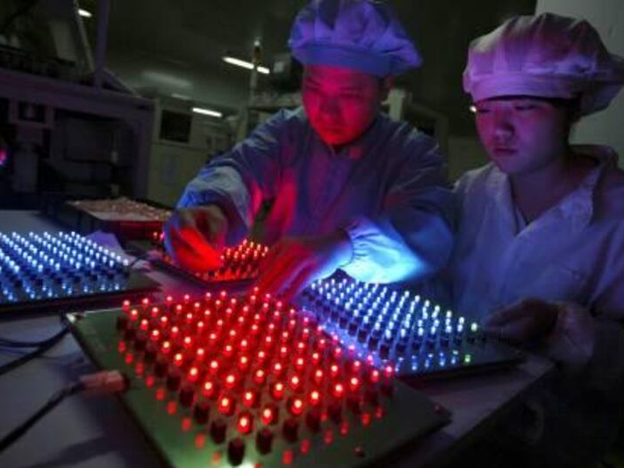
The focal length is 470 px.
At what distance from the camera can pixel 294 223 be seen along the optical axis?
152cm

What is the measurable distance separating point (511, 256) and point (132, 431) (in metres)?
1.06

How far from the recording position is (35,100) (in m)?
1.70

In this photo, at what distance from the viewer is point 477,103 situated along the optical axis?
1.25 meters

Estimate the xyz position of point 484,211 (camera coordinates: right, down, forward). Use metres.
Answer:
(0.51, -0.07, 1.39)

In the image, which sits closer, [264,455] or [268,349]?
[264,455]

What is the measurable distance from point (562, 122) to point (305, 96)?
2.24 ft

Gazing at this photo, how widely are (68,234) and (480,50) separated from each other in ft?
3.96

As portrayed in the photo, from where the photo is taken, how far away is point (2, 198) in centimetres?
176

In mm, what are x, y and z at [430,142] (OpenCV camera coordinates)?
(360, -277, 1428)

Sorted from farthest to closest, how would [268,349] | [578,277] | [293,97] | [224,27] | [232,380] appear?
1. [224,27]
2. [293,97]
3. [578,277]
4. [268,349]
5. [232,380]

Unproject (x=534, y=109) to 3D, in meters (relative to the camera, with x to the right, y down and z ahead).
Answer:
(0.55, -0.31, 1.16)

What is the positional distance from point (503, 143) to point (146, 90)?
6165 mm

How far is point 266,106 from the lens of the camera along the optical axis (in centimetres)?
376

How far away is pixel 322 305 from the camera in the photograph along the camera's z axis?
0.85 metres

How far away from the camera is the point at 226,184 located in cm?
133

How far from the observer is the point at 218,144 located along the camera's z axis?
5683mm

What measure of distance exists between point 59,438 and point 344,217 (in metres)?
1.07

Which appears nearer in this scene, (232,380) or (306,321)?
(232,380)

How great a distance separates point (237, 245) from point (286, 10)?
10.7 ft

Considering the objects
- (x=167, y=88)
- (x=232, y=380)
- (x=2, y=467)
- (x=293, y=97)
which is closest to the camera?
(x=2, y=467)

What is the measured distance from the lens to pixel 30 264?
0.89 meters

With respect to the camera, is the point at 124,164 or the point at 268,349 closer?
the point at 268,349
